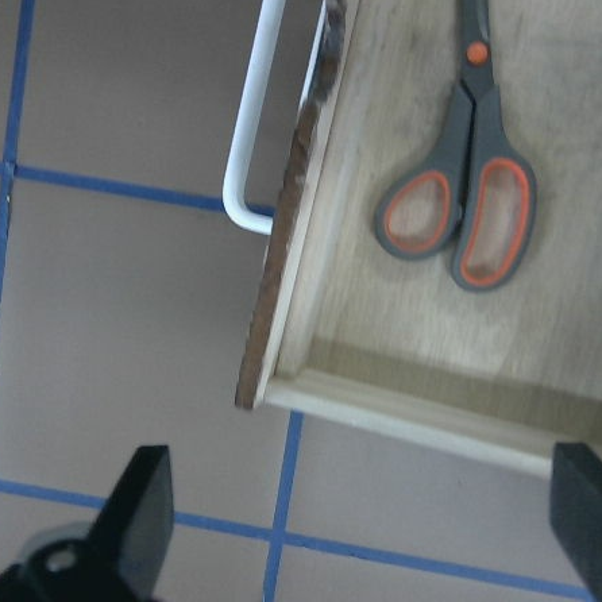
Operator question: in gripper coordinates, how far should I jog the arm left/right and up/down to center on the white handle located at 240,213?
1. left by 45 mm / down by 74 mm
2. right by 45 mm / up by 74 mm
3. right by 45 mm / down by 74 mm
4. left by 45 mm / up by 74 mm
4
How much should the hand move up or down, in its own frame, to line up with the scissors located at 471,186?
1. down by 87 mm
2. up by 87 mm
2
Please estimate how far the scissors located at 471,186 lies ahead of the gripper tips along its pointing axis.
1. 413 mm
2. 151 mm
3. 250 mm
2
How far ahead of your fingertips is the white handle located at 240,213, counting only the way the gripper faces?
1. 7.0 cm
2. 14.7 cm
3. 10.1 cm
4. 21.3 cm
2
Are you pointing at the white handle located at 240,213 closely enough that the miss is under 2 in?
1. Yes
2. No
2
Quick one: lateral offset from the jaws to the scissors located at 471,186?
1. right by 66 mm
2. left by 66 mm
1
